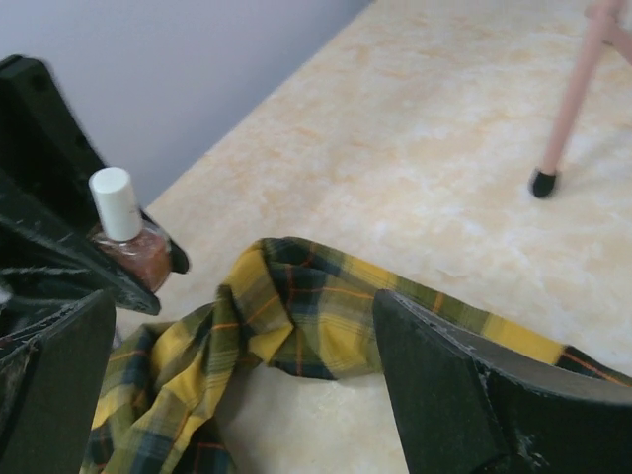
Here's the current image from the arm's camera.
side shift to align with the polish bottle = Left 5 centimeters
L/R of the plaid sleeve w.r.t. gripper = Right
